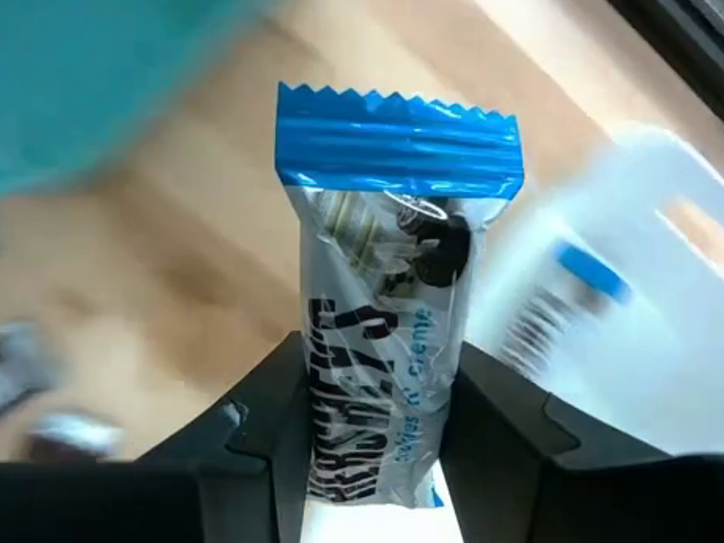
**Question:** Please report the distance between the lens and the spot at (172, 246).
**Answer:** 8.4 inches

**Question:** Please report the distance between the lens and the spot at (16, 483).
**Answer:** 1.3 inches

**Question:** Please report the distance between the lens and the spot at (504, 454).
**Answer:** 2.9 inches

